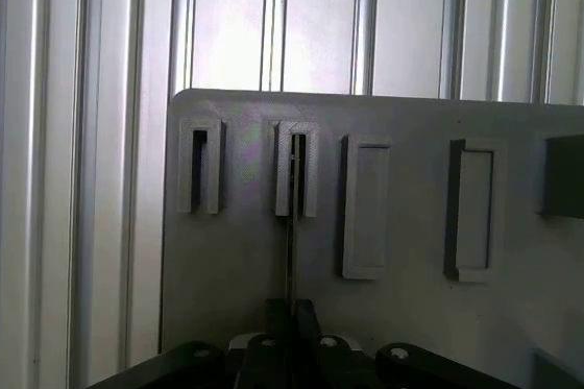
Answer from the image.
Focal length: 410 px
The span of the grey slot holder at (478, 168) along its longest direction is 6 centimetres.
